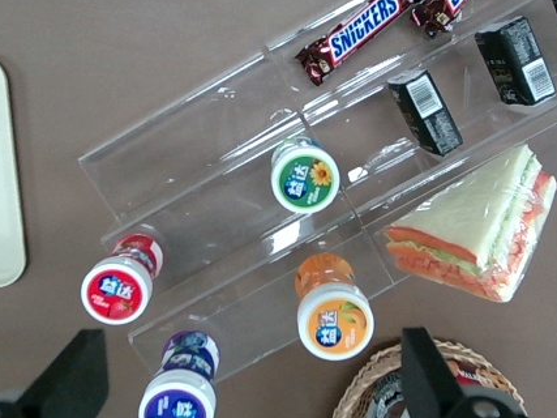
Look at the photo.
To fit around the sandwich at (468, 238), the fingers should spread 0.130 m.
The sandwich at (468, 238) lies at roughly 0.351 m from the camera.
